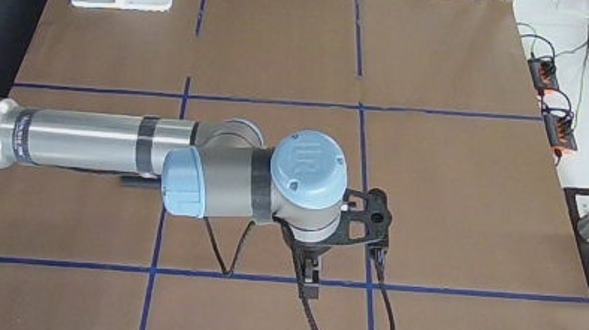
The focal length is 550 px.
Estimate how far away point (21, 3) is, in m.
1.515
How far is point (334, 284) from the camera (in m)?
1.010
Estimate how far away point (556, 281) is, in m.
1.010
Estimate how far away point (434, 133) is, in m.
1.198
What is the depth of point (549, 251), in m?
1.044
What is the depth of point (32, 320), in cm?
97.4
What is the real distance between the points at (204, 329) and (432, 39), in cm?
86.2
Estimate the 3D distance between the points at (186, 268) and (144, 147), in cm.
40.9
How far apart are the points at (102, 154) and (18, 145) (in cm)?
11.1
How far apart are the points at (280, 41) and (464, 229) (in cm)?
60.0
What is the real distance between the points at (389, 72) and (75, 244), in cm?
78.3
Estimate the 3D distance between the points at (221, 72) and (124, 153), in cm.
61.5
